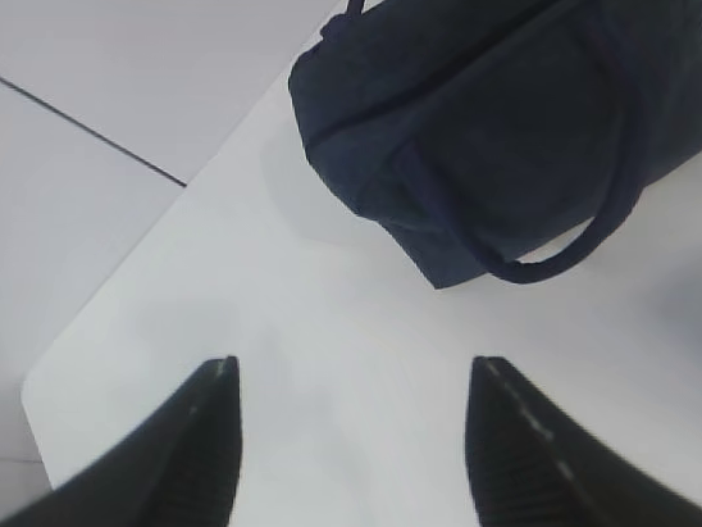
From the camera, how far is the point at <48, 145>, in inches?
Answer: About 23.1 inches
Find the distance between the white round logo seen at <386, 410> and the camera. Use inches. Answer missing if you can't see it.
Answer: missing
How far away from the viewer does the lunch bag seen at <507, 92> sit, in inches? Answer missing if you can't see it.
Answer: About 12.8 inches
